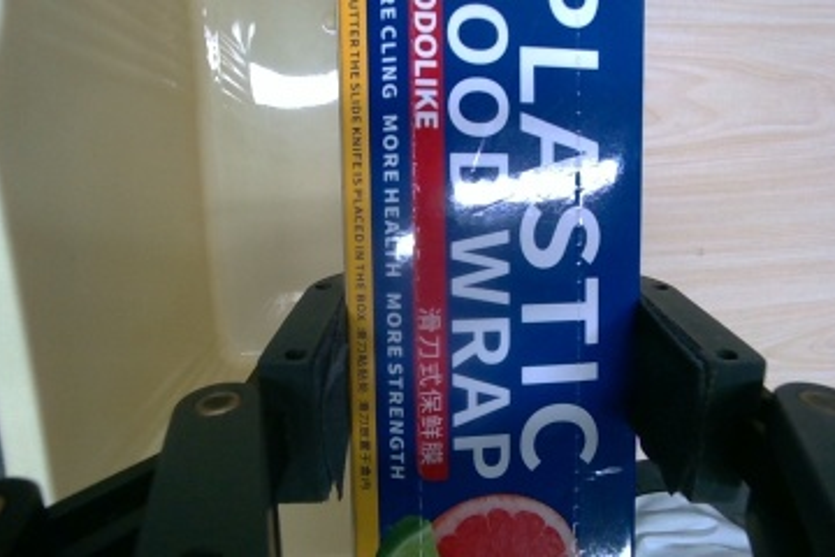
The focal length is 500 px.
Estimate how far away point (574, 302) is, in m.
0.088
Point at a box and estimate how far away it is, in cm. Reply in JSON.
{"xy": [492, 87], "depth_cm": 8.3}
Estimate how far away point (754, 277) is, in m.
0.344
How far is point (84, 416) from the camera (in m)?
0.154
